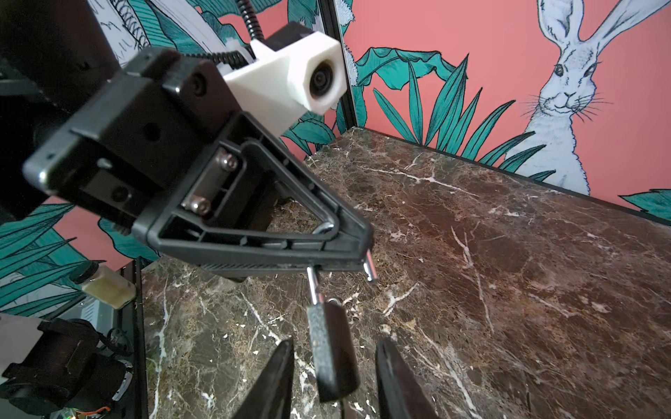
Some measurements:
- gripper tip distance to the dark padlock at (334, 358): 0.018 meters
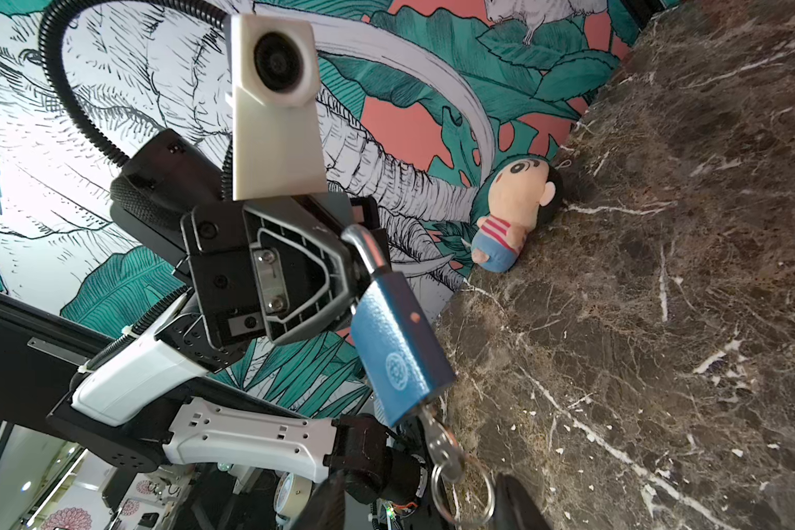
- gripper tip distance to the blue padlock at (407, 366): 0.032 meters
